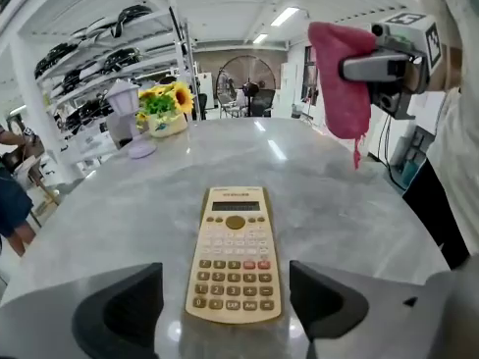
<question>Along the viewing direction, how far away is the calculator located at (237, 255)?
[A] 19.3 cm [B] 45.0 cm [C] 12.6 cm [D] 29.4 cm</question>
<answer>C</answer>
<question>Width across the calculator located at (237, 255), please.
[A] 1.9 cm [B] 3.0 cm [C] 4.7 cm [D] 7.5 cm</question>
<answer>D</answer>
